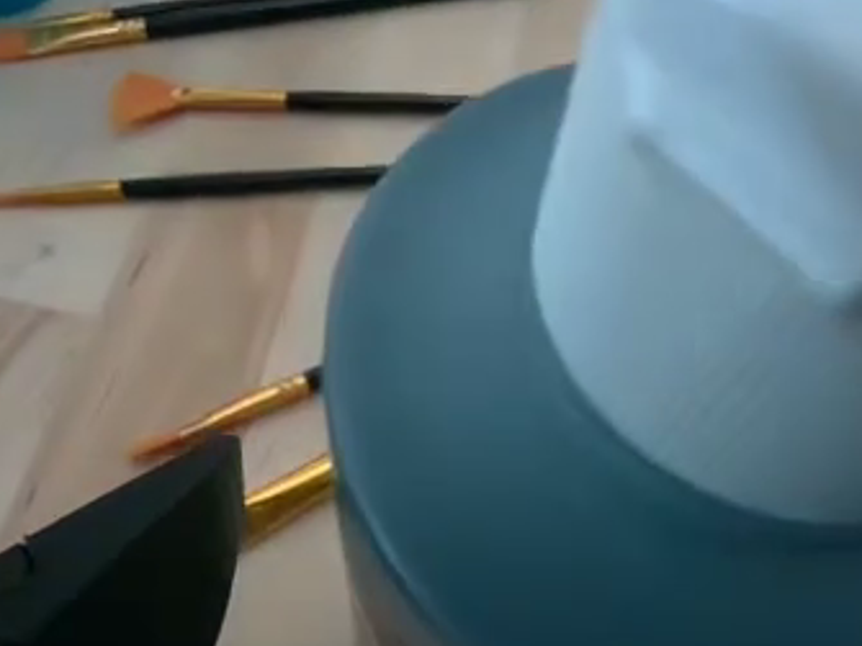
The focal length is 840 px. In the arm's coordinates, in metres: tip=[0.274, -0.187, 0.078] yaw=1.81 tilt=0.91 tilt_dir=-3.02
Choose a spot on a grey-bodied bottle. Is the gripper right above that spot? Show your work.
Grey-bodied bottle: at (742, 531)
Spot straight below the gripper: (412, 604)
Error right in the picture ≈ 0.005 m
Error up in the picture ≈ -0.024 m (measured parallel to the ground, though from here the point appears above the landing spot)
Picture right, in the arm's axes = (cos(yaw), sin(yaw)) = (cos(1.81), sin(1.81)) = (-0.237, 0.972)
Picture up, in the arm's axes = (-sin(yaw), cos(yaw)) = (-0.972, -0.237)
Move = error right × picture right + error up × picture up = 0.005 × (-0.237, 0.972) + (-0.024) × (-0.972, -0.237) = (0.022, 0.011) m
New position = tip + move = (0.274, -0.187) + (0.022, 0.011) = (0.296, -0.176) m
Distance to move = √(0.022² + 0.011²) = 0.025 m
Lined up (within 0.02 m)? 0.025 ≥ 0.02, so no
